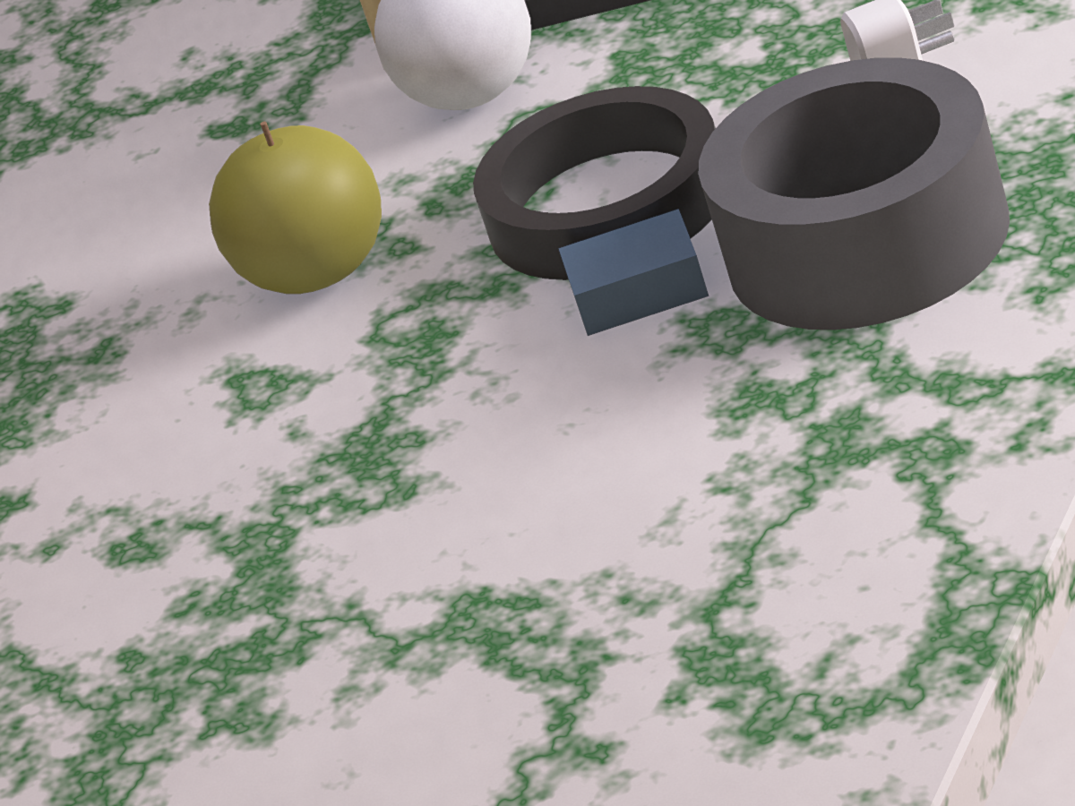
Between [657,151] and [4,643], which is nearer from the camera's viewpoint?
[4,643]

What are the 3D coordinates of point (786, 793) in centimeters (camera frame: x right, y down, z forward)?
(7.9, 12.4, 123.5)

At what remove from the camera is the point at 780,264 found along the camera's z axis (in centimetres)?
142.3

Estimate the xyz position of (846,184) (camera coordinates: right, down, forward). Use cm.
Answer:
(11.9, -8.4, 150.0)

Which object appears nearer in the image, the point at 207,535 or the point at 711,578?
the point at 711,578

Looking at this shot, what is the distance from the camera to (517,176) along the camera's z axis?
1.554m

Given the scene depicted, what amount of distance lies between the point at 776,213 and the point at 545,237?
0.386ft

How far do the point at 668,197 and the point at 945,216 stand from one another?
0.127 meters

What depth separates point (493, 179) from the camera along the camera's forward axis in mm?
1536

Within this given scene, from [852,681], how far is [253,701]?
216 mm

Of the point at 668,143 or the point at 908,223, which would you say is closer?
the point at 908,223

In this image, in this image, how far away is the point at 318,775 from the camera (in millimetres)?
1306

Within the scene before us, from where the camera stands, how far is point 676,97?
154.8cm

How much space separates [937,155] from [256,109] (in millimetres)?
378

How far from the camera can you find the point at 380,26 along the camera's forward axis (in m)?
1.609

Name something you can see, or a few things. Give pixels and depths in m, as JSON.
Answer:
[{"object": "plug", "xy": [895, 30], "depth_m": 1.527}]

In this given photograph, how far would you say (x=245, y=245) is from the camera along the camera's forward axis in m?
1.519

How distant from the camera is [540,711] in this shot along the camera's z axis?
130.1cm
